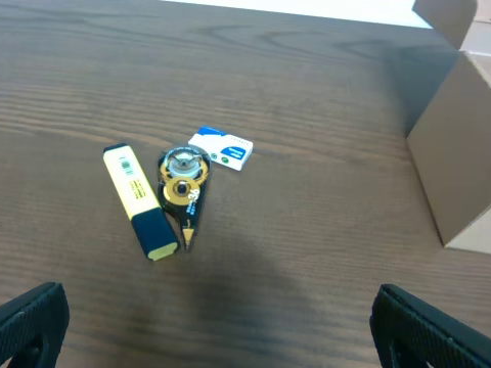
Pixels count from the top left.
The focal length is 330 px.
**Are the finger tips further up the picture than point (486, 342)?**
Yes.

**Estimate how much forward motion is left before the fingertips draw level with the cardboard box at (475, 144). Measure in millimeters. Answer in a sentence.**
Moving straight along its axis, the tool tip reaches the level of the cardboard box after 159mm.

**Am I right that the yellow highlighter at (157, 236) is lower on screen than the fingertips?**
No.

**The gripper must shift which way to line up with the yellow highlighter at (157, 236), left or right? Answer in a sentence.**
To grasp the yellow highlighter, the jaws have to slide left.

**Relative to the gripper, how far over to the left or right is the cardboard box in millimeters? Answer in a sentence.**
Seen from the wrist camera, the cardboard box is offset from the fingertips by 190mm right.

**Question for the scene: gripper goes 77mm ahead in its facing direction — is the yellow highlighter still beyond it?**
yes

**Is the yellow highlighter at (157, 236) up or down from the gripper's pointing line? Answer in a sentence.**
For pointing at the yellow highlighter at (157, 236), the required vertical shift in the gripper's frame is down.

